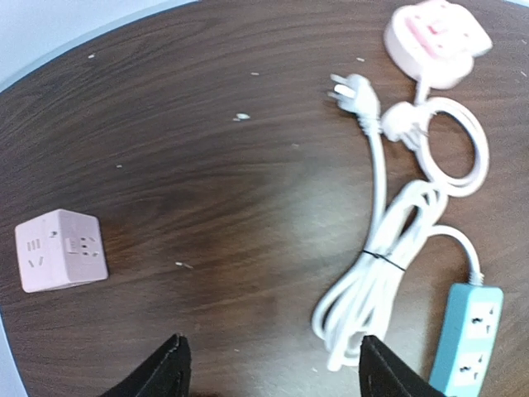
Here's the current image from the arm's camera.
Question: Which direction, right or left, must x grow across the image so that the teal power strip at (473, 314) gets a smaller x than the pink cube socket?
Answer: left

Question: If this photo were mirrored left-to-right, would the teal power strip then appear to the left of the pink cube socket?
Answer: yes

